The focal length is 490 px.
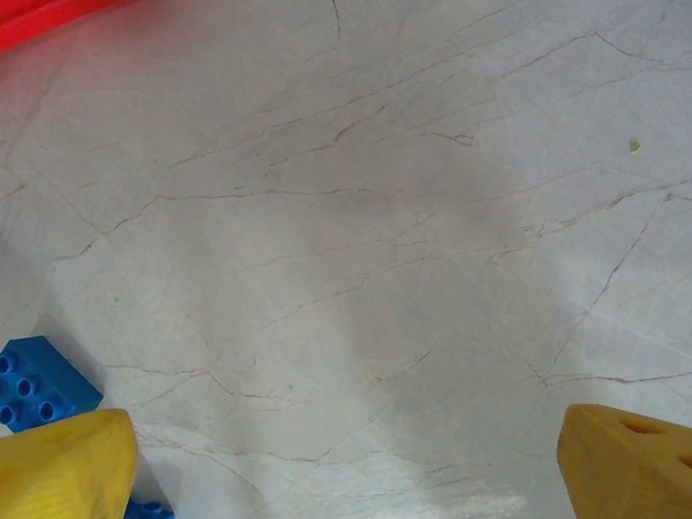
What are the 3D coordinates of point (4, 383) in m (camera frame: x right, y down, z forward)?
(-0.159, 0.058, 0.225)

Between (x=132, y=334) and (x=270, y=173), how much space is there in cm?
10.2

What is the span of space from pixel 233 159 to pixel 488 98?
0.12 meters

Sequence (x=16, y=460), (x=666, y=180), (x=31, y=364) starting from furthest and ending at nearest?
(x=31, y=364) > (x=666, y=180) > (x=16, y=460)

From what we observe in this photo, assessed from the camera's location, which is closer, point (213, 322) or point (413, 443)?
point (413, 443)

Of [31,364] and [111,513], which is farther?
[31,364]

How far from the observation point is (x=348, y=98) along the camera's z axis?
0.21m

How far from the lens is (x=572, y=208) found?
0.630 feet

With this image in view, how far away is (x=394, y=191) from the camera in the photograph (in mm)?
208

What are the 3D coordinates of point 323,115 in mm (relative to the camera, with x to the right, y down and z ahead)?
(-10, -64, 217)

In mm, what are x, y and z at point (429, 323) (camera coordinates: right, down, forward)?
(34, 26, 202)

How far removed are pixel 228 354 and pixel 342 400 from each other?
0.183 ft

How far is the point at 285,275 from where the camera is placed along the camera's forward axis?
0.714 feet

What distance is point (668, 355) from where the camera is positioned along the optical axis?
18.2 cm

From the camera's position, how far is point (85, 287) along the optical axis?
0.24 m

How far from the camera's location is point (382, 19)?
8.40 inches

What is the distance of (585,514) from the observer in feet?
0.28

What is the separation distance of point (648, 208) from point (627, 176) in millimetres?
14

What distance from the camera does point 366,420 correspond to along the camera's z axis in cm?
20.6

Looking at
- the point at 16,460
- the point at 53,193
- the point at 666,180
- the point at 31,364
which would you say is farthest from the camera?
the point at 53,193

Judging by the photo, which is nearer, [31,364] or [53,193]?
[31,364]

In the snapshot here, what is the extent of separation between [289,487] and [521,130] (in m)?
0.18

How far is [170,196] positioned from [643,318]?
0.681 feet
